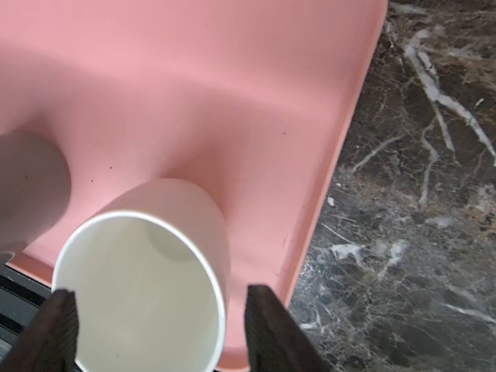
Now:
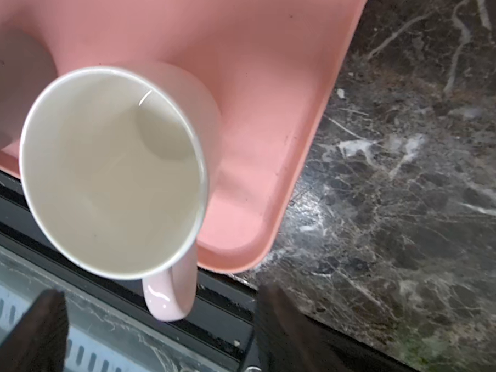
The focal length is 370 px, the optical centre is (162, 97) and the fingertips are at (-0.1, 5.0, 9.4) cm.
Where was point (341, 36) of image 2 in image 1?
[329, 154]
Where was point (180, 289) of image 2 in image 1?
out of view
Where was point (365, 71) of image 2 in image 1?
[350, 182]
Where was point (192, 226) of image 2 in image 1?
[214, 350]
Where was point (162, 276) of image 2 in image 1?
out of view
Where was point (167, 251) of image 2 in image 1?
out of view
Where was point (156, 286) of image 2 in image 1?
out of view
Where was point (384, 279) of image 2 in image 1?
out of view
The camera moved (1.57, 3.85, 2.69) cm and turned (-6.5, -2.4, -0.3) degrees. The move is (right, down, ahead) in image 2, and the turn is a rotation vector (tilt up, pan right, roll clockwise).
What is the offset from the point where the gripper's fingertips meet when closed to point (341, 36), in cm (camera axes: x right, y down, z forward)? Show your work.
In image 1: (329, 154)
Lens distortion: small, but non-square pixels can throw off triangulation
Estimated depth: about 20.0 cm
Right of the camera: about 9.6 cm
Down from the camera: about -3.1 cm
From the fingertips = (right, down, depth) - fingertips = (9.6, -3.1, 20.0) - (-0.1, 5.0, 9.4) = (9.7, -8.1, 10.6) cm
If I closed now, would that point be between the fingertips? no
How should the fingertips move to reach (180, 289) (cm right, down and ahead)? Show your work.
In image 1: out of view, so can't triangulate
Estimated depth: about 16.6 cm
Right of the camera: about 0.8 cm
Down from the camera: about 8.1 cm
From the fingertips = (right, down, depth) - fingertips = (0.8, 8.1, 16.6) - (-0.1, 5.0, 9.4) = (0.9, 3.1, 7.2) cm
If I closed now, would that point be between the fingertips? no
